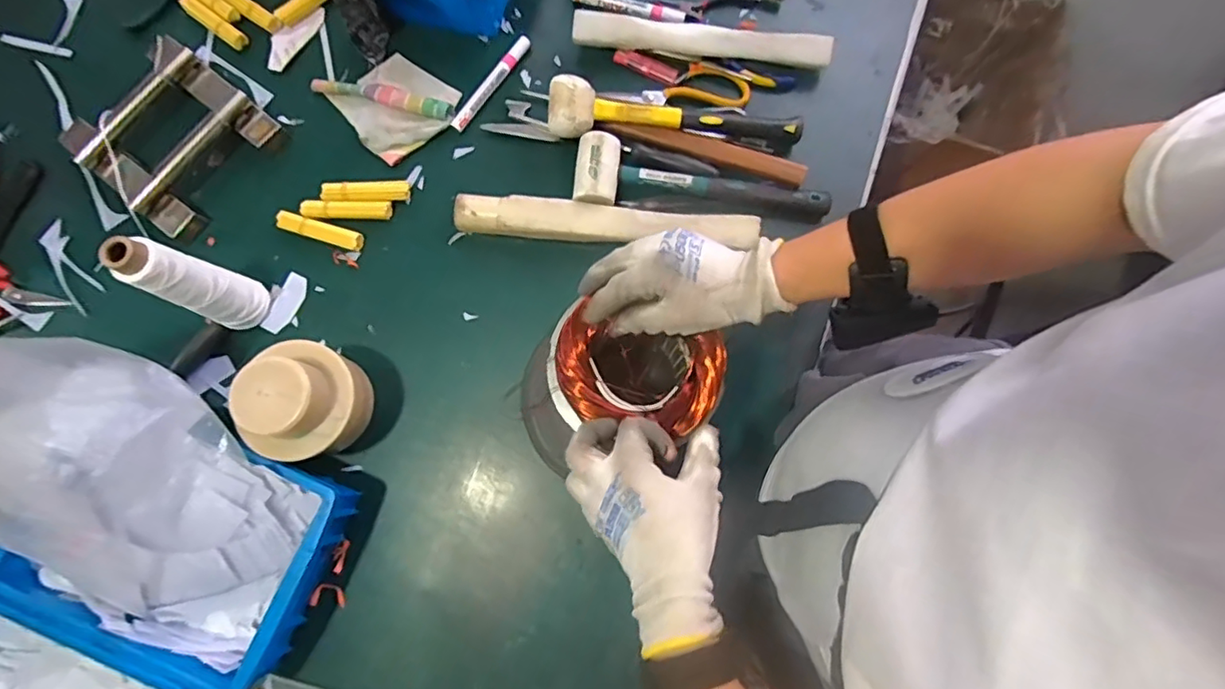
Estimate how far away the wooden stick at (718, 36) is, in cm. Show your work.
Edge pixels: (572, 26), (832, 54)
Real size across the view ≈ 30.2 cm
Size in pixels = √((832 − 572)² + (54 − 26)²) = 262 px
Focal length ≈ 580 px
Depth = focal length × real size / size in pixels = 580 × 30.2 / 262 = 66.9 cm
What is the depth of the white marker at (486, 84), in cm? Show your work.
Edge pixels: (528, 38), (454, 128)
Real size across the view ≈ 13.9 cm
Size in pixels = √((528 − 454)² + (128 − 38)²) = 117 px
Depth = focal length × real size / size in pixels = 580 × 13.9 / 117 = 68.9 cm
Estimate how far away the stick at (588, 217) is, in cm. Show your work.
Edge pixels: (454, 211), (760, 237)
Real size across the view ≈ 34.1 cm
Size in pixels = √((760 − 454)² + (237 − 211)²) = 307 px
Depth = focal length × real size / size in pixels = 580 × 34.1 / 307 = 64.4 cm
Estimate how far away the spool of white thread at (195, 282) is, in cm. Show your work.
Edge pixels: (99, 248), (267, 313)
Real size across the view ≈ 17.8 cm
Size in pixels = √((267 − 99)² + (313 − 248)²) = 180 px
Depth = focal length × real size / size in pixels = 580 × 17.8 / 180 = 57.4 cm
